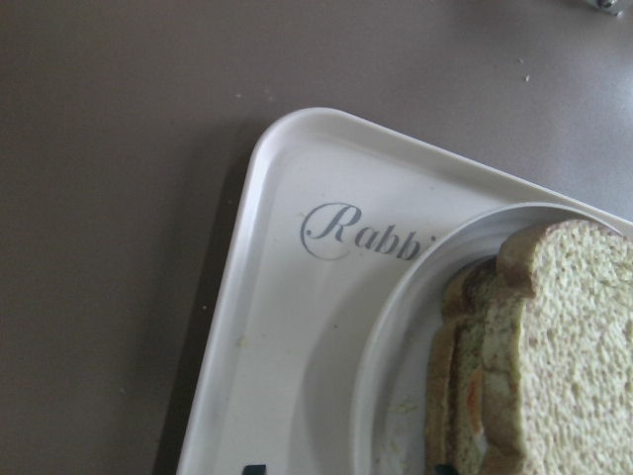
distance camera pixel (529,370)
12.8cm
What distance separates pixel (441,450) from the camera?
14.9cm
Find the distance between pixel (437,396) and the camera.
15.6cm
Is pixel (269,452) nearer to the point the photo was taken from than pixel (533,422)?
no
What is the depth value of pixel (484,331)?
14.5cm
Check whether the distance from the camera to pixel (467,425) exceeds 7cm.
yes
